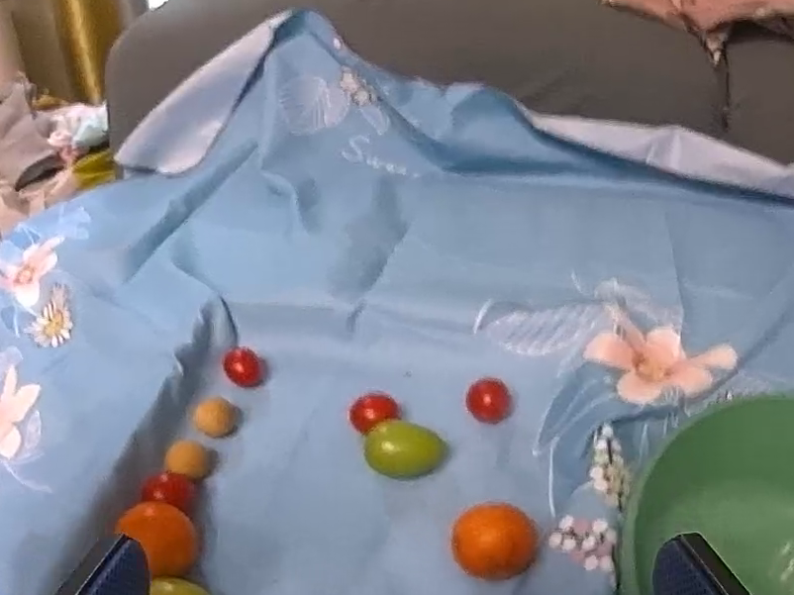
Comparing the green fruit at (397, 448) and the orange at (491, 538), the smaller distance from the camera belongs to the orange.
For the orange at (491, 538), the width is 4 cm.
